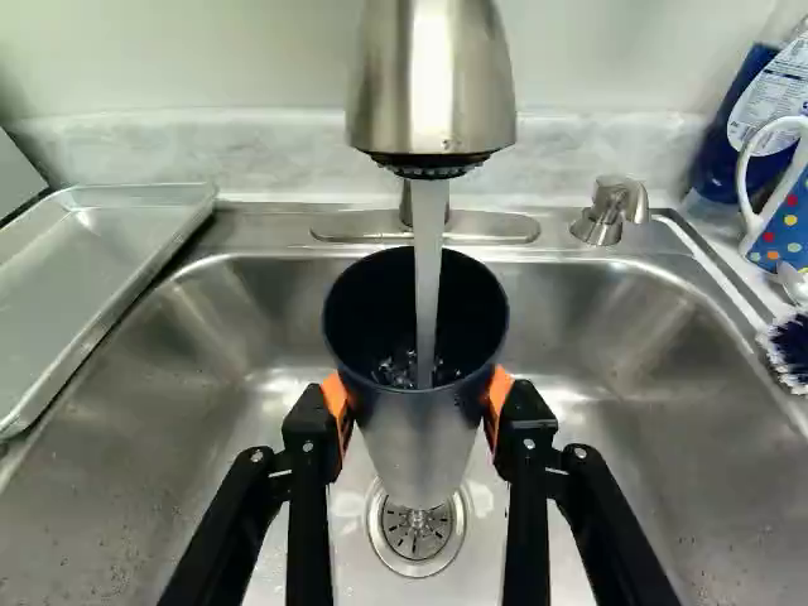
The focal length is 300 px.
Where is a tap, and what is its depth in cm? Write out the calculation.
Pixel: (621, 196)
Opposite edges: (597, 245), (633, 180)
Size in pixels = sqrt((633 - 597)^2 + (245 - 180)^2) = 74 px
Actual size: about 7.3 cm
Depth = focal length * actual size / size in pixels = 300 * 7.3 / 74 = 29.6 cm
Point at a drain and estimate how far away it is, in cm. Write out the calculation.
Pixel: (417, 542)
Opposite edges: (367, 525), (462, 539)
Size in pixels = sqrt((462 - 367)^2 + (539 - 525)^2) = 96 px
Actual size: about 10.8 cm
Depth = focal length * actual size / size in pixels = 300 * 10.8 / 96 = 33.8 cm
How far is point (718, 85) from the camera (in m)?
0.32
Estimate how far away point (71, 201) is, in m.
0.38
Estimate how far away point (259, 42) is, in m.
0.31
